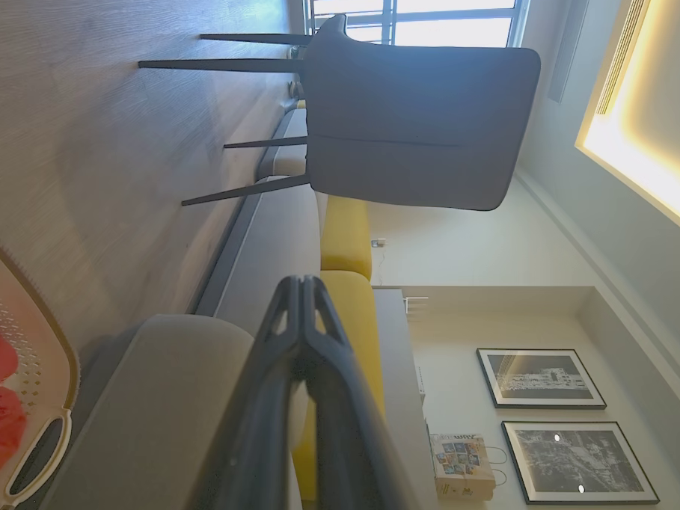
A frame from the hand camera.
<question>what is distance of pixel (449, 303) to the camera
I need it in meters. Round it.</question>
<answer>Depth: 2.66 meters.</answer>
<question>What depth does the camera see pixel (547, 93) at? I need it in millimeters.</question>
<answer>3639 millimeters, roughly.</answer>
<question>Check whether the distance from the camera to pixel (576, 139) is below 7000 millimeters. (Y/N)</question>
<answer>Y</answer>
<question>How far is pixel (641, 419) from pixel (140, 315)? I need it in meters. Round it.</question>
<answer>Roughly 2.69 meters.</answer>
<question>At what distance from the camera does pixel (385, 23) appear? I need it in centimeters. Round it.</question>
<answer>Maybe 340 centimeters.</answer>
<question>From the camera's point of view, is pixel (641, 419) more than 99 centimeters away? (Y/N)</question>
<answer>Y</answer>
